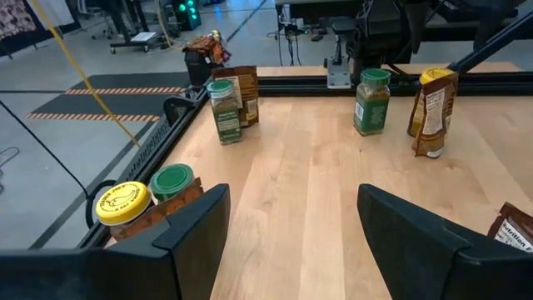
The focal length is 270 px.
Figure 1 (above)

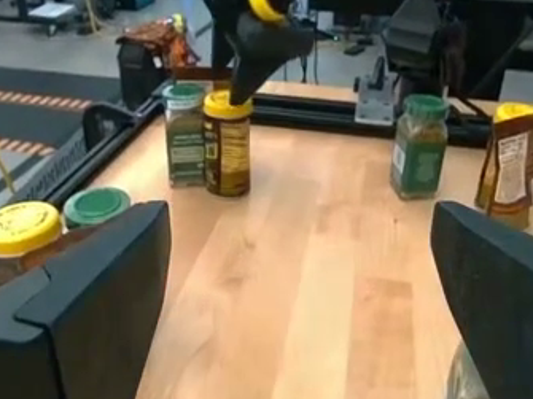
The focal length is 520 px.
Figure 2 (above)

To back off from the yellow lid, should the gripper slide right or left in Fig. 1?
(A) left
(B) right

B

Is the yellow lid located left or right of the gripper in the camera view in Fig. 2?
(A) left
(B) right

A

